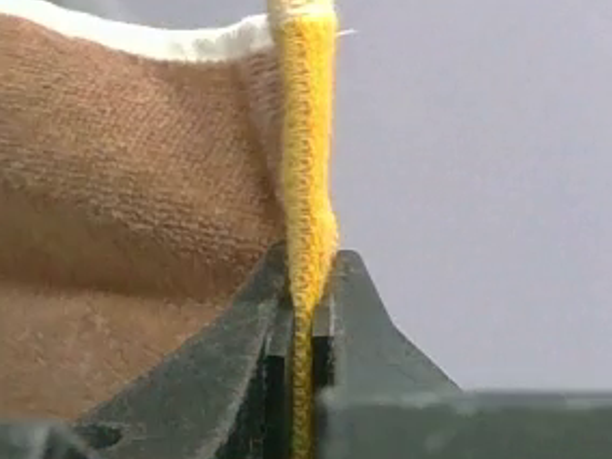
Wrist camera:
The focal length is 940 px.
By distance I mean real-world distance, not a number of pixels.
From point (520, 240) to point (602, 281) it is 6 cm.
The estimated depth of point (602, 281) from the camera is 64 cm.
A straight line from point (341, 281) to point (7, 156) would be 8 cm long.
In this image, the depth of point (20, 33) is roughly 16 cm.
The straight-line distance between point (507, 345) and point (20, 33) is 57 cm.
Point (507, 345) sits 68 cm from the camera.
